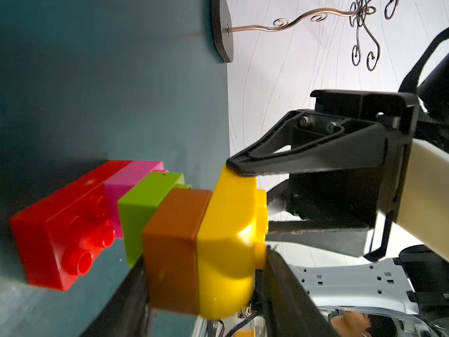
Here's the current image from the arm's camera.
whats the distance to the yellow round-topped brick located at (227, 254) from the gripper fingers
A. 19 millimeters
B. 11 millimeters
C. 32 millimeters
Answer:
C. 32 millimeters
